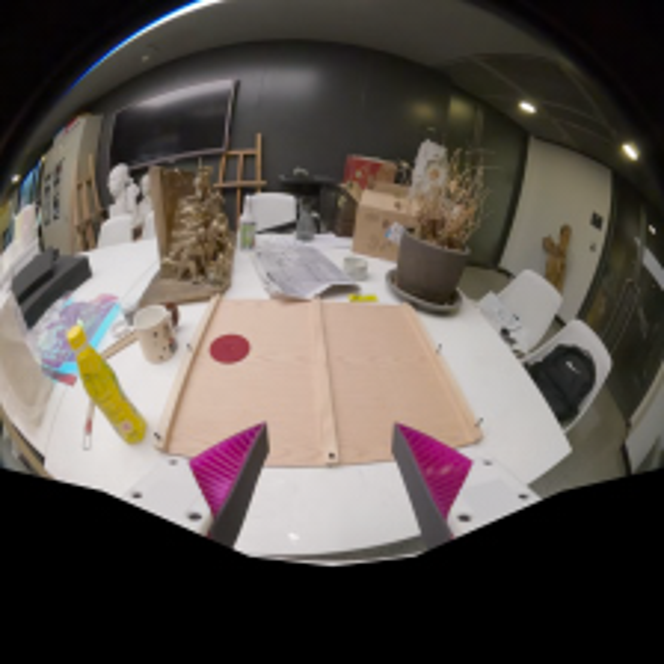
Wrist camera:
est. distance the brown cardboard sheet at pixel column 321, row 372 to the wooden easel at pixel column 238, row 164: 244.7 cm.
distant one of the spot at pixel column 380, row 535, the spot at pixel column 235, row 223: The spot at pixel column 235, row 223.
the wooden easel at pixel column 238, row 164 depth estimate: 201.3 cm.
the brown cardboard sheet at pixel column 321, row 372 distance from lens: 49.2 cm.
